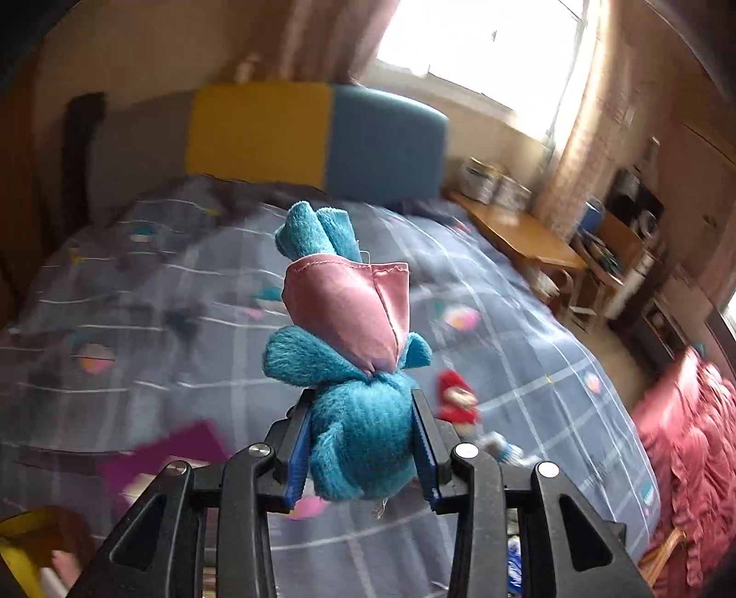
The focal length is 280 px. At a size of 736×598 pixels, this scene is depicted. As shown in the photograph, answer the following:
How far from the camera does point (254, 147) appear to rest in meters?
0.596

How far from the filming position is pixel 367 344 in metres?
0.124

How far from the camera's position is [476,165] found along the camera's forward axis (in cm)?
98.6

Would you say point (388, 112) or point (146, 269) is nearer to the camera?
point (146, 269)

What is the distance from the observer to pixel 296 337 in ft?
0.388

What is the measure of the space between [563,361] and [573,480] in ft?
0.884

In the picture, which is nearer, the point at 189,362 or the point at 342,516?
the point at 342,516

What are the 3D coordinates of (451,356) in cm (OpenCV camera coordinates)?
(14.4, 5.7, 43.4)

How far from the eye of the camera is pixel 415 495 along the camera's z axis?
280mm

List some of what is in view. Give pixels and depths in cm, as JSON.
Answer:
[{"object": "wooden desk", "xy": [520, 234], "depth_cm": 90.0}, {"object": "blue plush toy", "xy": [354, 363], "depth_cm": 12.1}, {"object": "grey checked bed cover", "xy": [183, 322], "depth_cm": 36.4}]

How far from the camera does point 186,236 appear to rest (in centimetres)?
50.6

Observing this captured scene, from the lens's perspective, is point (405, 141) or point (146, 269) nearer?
point (146, 269)

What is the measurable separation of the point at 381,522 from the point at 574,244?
174.8cm

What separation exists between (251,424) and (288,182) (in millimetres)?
619

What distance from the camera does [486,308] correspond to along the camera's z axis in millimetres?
490

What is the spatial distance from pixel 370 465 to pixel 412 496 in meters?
0.245

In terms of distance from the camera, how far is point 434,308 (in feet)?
1.550

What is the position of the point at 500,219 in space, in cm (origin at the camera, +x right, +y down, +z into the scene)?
(54.8, -40.0, 96.2)
